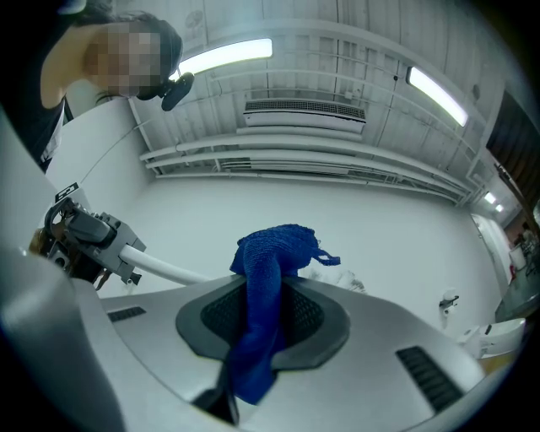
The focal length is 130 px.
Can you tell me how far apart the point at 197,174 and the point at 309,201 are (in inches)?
61.79

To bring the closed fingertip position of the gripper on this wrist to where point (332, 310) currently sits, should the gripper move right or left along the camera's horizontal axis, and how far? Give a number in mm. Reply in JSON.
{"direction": "right", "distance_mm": 39}

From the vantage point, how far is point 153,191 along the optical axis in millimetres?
1643

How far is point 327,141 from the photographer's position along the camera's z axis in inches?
44.50

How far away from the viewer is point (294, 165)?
149.7 centimetres

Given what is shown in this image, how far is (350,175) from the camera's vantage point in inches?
57.55

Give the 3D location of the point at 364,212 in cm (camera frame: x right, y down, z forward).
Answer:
(103.1, -0.5, 118.1)

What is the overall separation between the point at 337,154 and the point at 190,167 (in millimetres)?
2285

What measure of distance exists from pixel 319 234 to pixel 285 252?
107.1 cm

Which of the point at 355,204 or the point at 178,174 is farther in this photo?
the point at 178,174

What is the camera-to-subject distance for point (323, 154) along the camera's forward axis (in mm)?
1250

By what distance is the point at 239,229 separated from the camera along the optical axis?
3.718 feet

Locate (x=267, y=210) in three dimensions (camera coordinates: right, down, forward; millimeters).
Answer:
(-1, -21, 1267)

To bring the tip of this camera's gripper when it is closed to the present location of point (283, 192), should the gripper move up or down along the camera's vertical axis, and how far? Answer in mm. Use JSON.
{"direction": "up", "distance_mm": 279}

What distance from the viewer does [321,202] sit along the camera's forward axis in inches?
51.15

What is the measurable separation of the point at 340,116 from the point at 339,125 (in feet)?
0.419

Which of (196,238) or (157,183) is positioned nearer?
(196,238)

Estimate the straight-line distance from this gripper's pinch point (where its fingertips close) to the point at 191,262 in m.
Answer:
1.102

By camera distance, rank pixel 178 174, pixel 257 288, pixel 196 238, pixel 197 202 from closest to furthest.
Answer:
pixel 257 288
pixel 196 238
pixel 197 202
pixel 178 174

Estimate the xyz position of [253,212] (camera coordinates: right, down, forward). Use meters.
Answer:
(-0.144, -0.005, 1.263)

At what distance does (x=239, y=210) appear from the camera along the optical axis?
129.1 cm

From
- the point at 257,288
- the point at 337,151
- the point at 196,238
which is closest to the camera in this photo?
the point at 257,288

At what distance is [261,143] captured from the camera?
1.345 m

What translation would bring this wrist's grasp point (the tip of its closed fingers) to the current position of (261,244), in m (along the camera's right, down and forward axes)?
(0.003, -0.031, -0.020)

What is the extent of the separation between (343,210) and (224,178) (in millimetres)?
1532

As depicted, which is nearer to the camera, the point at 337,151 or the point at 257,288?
the point at 257,288

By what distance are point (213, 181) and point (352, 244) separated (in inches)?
69.44
